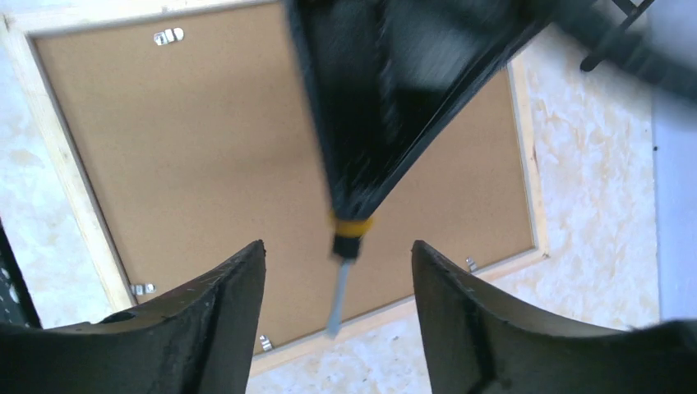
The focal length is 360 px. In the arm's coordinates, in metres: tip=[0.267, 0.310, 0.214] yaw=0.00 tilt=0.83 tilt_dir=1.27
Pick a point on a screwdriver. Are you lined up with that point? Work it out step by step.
Screwdriver: at (349, 229)
Going straight down, the gripper lands at: (339, 248)
Gap right in the picture: about 0.000 m
Gap up in the picture: about 0.010 m
Picture right, in the arm's axes = (cos(yaw), sin(yaw)) = (cos(0.00), sin(0.00)) = (1.000, 0.000)
Picture up, in the arm's axes = (-sin(yaw), cos(yaw)) = (0.000, 1.000)
Move = gap right * picture right + gap up * picture up = 0.000 * (1.000, 0.000) + 0.010 * (0.000, 1.000) = (0.000, 0.010) m
New position = tip + move = (0.267, 0.310) + (0.000, 0.010) = (0.267, 0.320) m
Length of the move = sqrt(0.000^2 + 0.010^2) = 0.010 m
Lined up (within 0.02 m)? 0.010 < 0.02, so yes
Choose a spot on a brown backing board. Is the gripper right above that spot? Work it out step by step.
Brown backing board: at (185, 111)
Going straight down, the gripper lands at: (339, 248)
Gap right in the picture: about -0.078 m
Gap up in the picture: about 0.080 m
Picture right, in the arm's axes = (cos(yaw), sin(yaw)) = (cos(0.00), sin(0.00)) = (1.000, 0.000)
Picture up, in the arm's axes = (-sin(yaw), cos(yaw)) = (0.000, 1.000)
Move = gap right * picture right + gap up * picture up = -0.078 * (1.000, 0.000) + 0.080 * (0.000, 1.000) = (-0.078, 0.080) m
New position = tip + move = (0.267, 0.310) + (-0.078, 0.080) = (0.189, 0.390) m
Length of the move = sqrt((-0.078)^2 + 0.080^2) = 0.112 m
Lined up (within 0.02 m)? 0.112 >= 0.02, so no
